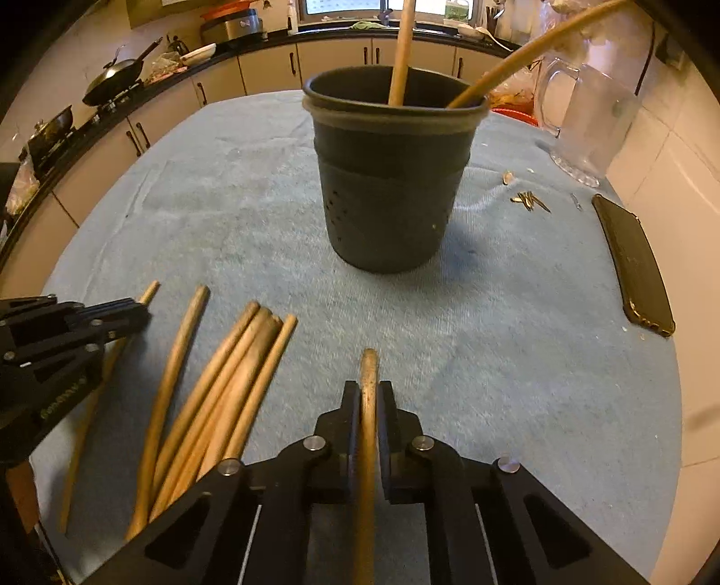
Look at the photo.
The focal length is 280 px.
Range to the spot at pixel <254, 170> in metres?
Looks like 0.214 m.
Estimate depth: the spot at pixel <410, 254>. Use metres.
About 0.146 m from the camera.
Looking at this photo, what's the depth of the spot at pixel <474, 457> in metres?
About 0.113 m.
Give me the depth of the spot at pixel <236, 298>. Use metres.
The depth is 0.152 m.
